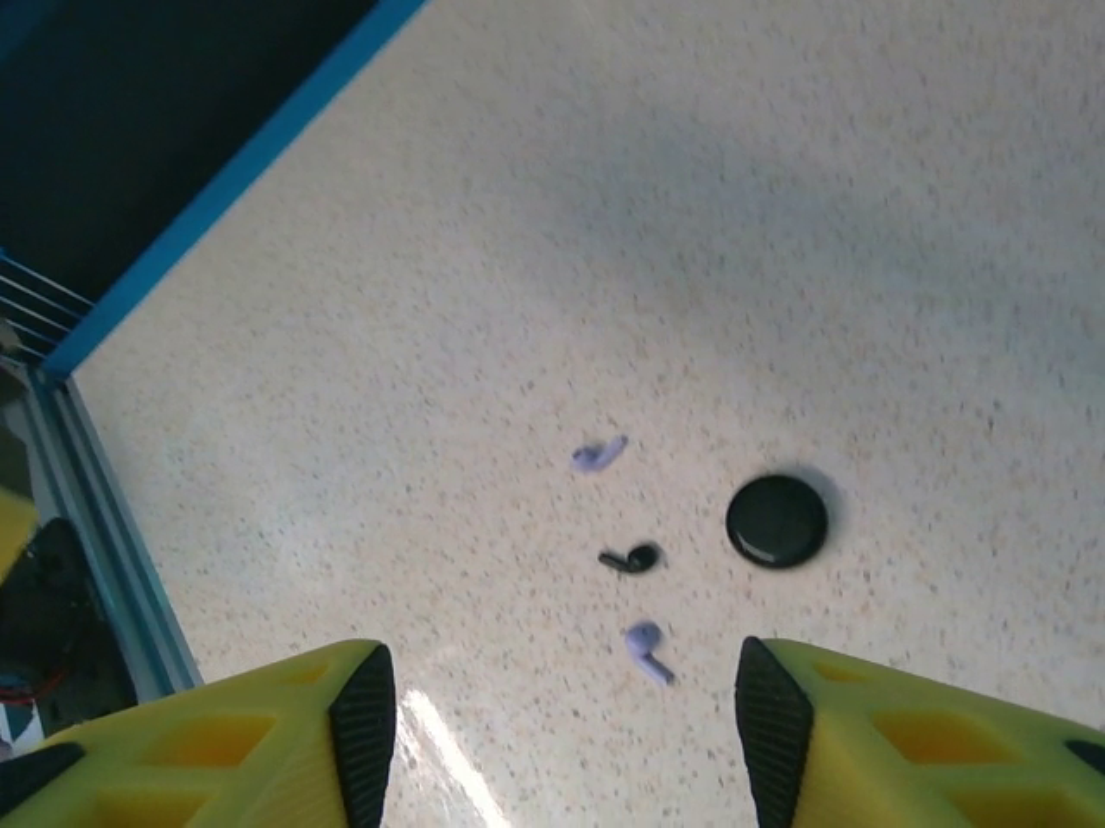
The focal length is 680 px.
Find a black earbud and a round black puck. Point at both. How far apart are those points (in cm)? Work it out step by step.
Black earbud: at (634, 561), depth ≈ 36.1 cm
Round black puck: at (774, 520), depth ≈ 33.1 cm
Gap in the image plane ≈ 7.0 cm
Depth gap = 36.1 - 33.1 = 3.0 cm
Straight-line distance = sqrt(gap in the image plane^2 + depth gap^2) = sqrt(7.0^2 + 3.0^2) = 7.6 cm
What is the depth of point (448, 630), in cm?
39.7
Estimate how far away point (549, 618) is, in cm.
37.6
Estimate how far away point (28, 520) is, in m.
0.14
